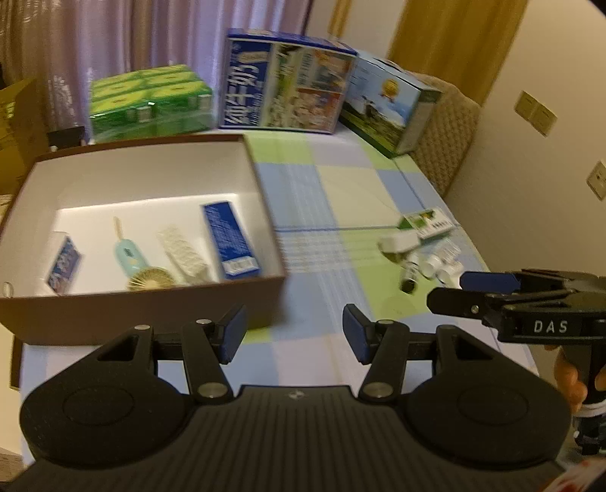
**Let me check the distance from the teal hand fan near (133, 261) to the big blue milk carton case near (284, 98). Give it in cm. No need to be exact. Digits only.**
46

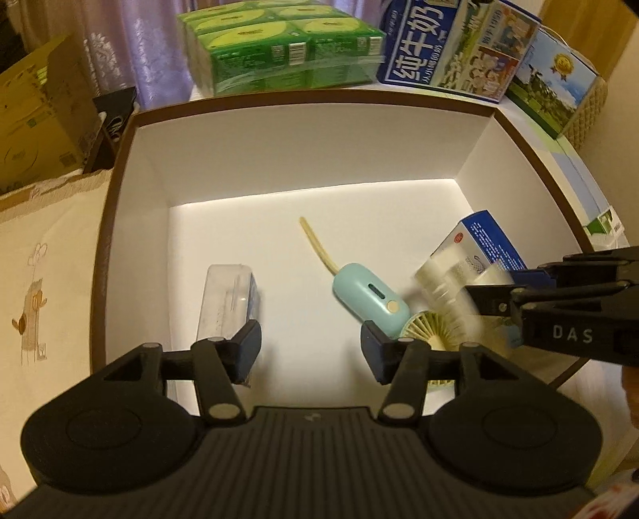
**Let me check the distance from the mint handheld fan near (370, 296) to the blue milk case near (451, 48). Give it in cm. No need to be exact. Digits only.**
44

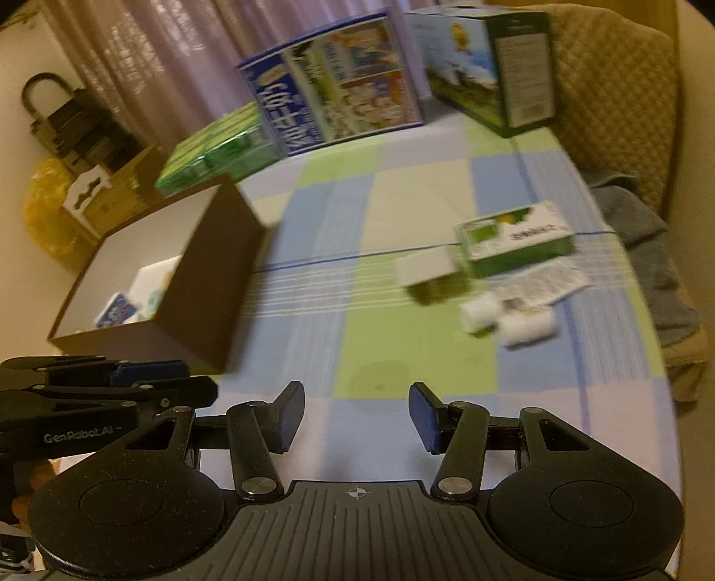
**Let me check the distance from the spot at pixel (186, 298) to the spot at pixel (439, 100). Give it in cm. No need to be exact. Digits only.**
60

